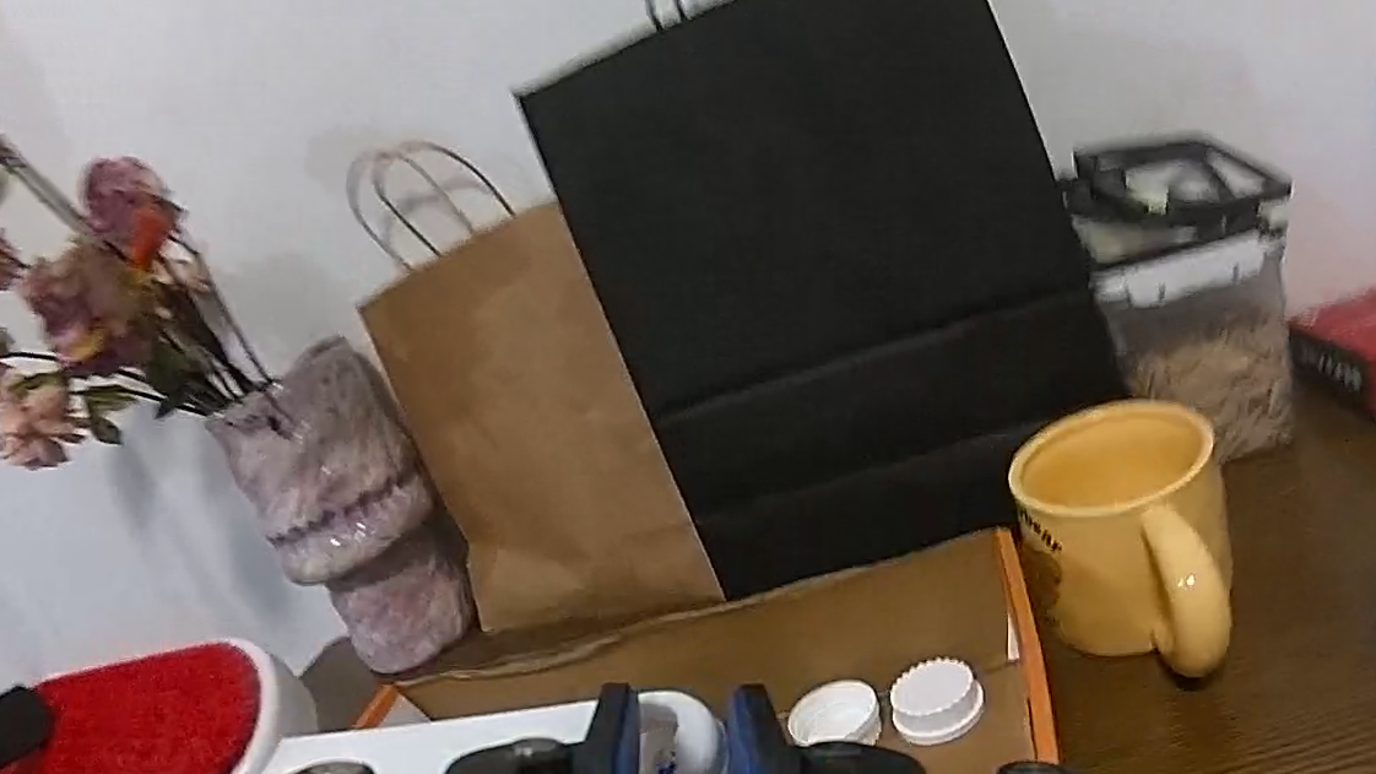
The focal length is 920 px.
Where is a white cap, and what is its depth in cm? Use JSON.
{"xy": [937, 699], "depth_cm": 37.0}
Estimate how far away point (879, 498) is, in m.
0.495
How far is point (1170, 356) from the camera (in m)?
0.427
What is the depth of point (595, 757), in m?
0.103
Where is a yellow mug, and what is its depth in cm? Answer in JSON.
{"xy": [1128, 561], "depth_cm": 33.3}
